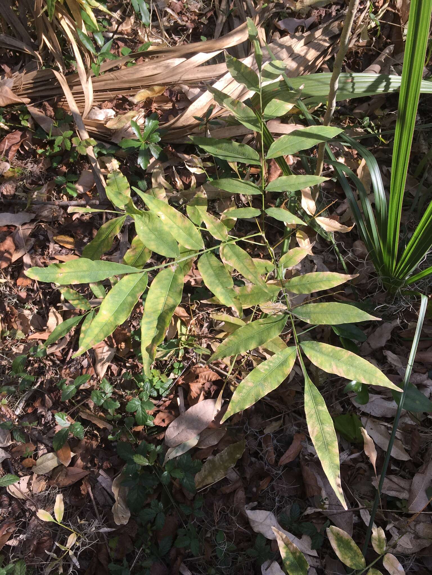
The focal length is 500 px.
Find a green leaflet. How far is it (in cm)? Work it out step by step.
Position in the image: (323, 436)
Opposite edges: (306, 374), (344, 508)
Span in pixels = √((344 - 306)² + (508 - 374)²) = 139 px
True span ≈ 12.0 cm
Depth = focal length × true span / span in pixels = 500 × 12.0 / 139 = 43.2 cm
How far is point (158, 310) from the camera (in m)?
0.45
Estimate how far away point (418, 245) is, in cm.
59.0
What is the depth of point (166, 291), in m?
0.46
